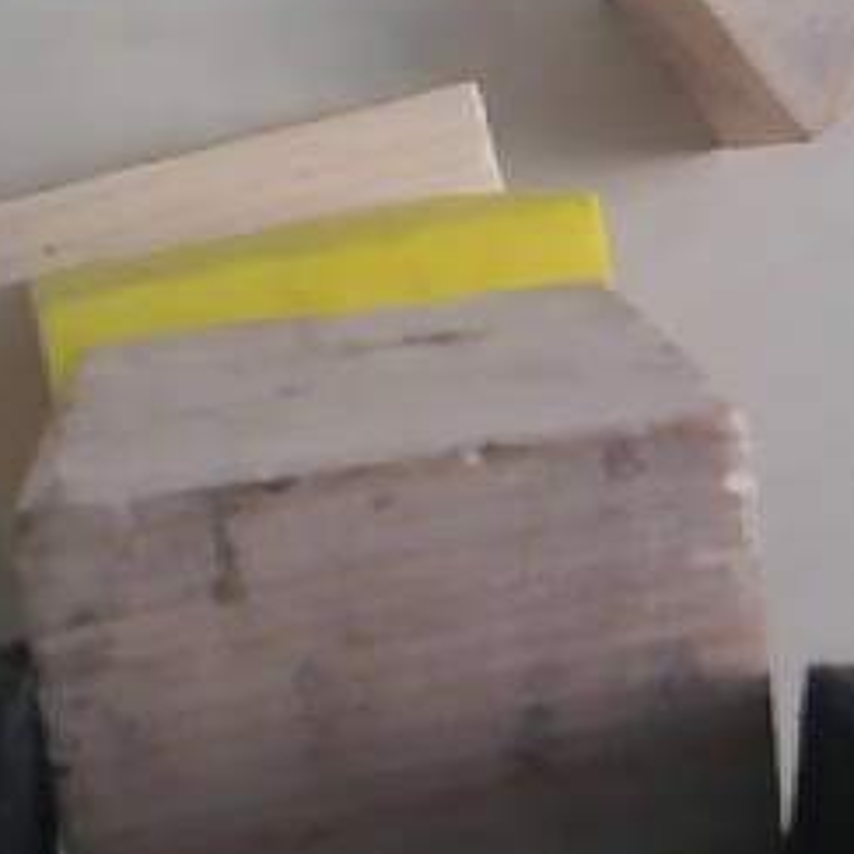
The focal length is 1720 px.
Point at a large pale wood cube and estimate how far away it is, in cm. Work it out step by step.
Position in the image: (397, 621)
Edges: (57, 764), (763, 652)
Size in pixels = sqrt((763 - 57)**2 + (764 - 652)**2) = 715 px
True size ~ 4.5 cm
Distance = focal length * true size / size in pixels = 1720 * 4.5 / 715 = 10.8 cm
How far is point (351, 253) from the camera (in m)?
0.178
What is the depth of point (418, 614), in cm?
10.7
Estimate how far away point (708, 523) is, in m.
0.108
